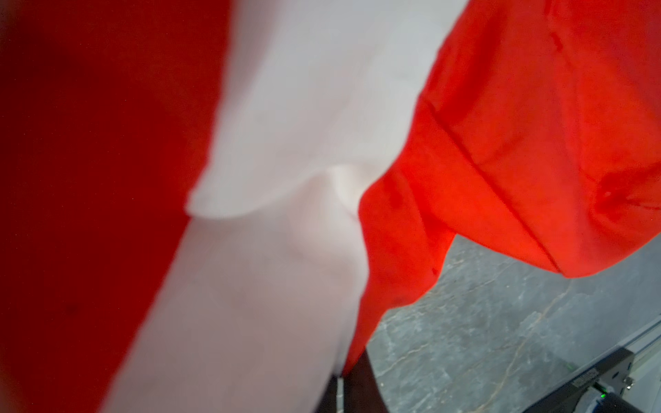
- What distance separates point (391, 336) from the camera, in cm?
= 13.0
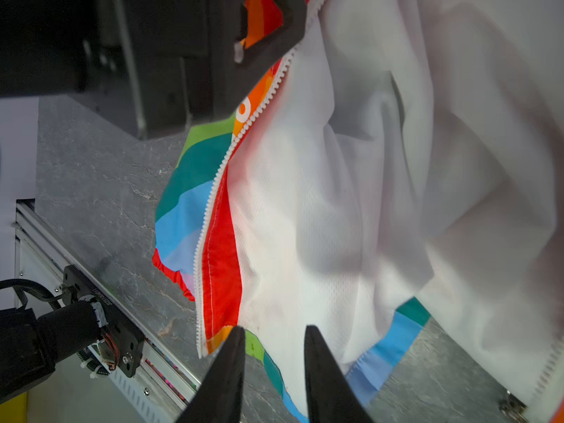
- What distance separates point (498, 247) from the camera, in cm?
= 12.9
